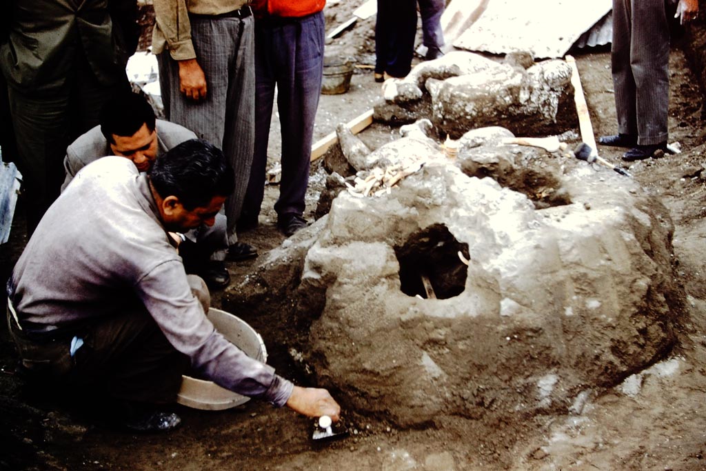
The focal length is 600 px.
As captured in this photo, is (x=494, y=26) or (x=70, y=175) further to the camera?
(x=494, y=26)

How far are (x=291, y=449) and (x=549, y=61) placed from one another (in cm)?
371

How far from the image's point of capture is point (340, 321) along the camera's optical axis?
2264 mm

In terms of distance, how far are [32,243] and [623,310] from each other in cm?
206

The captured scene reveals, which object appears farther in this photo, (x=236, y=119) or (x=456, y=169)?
(x=236, y=119)

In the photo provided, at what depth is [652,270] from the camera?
2.19 m

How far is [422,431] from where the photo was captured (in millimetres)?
2146

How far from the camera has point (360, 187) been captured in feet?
8.60

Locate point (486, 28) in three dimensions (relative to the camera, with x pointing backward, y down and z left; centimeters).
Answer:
(-621, -213, -138)

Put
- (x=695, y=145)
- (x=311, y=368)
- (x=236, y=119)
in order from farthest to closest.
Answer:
(x=695, y=145)
(x=236, y=119)
(x=311, y=368)

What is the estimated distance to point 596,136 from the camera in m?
4.63

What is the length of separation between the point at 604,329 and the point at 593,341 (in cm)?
5

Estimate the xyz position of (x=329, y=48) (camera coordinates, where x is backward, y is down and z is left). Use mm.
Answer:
(-7031, -2182, 278)

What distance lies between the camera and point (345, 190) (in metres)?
2.55

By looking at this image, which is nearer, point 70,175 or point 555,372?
point 555,372

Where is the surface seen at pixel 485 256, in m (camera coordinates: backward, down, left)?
(-2.14, 0.07, -0.47)

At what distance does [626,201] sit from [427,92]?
10.1 ft

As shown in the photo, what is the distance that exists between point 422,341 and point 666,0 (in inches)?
120

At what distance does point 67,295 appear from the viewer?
200 cm

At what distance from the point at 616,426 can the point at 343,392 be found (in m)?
0.95

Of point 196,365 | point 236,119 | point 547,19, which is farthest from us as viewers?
point 547,19

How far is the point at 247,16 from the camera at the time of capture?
3023 mm

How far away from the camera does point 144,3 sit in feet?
20.9
